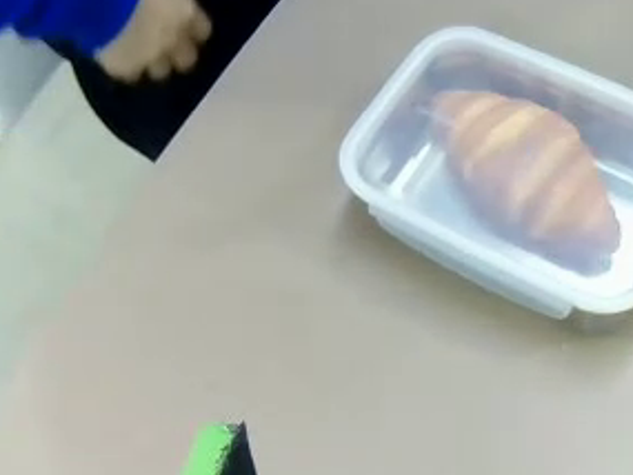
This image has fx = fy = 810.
what is distance of the point at (x=496, y=1) to the camera
I need it in inches.
About 21.8 inches
what is distance of the lidded container at (x=456, y=251) to the camera
I need it in inches.
About 17.0 inches
what is distance of the point at (x=5, y=205) to the camera
I need it in inches.
About 70.1 inches
what is distance of the point at (x=514, y=203) to the camera
I need it in inches.
About 17.8 inches
